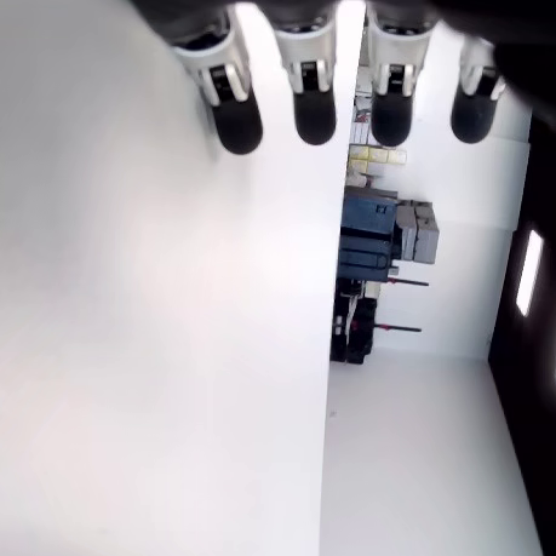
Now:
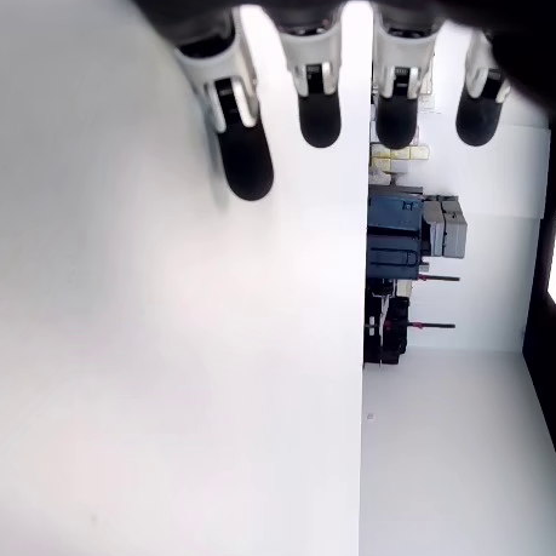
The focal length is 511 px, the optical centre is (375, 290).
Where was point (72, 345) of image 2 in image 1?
[88, 385]
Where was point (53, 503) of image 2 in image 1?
[70, 520]
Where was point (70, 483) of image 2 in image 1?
[84, 502]
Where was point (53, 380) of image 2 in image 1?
[73, 417]
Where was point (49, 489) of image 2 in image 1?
[67, 509]
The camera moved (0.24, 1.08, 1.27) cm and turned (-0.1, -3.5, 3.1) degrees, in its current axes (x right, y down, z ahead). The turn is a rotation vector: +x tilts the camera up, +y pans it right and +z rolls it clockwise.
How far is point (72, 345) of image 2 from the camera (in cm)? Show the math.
Match in image 1: (88, 385)
Lens distortion: too large to triangulate
Depth ≈ 6.8 cm
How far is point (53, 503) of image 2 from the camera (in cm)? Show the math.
Match in image 1: (70, 520)
Lens distortion: too large to triangulate
Depth ≈ 6.0 cm
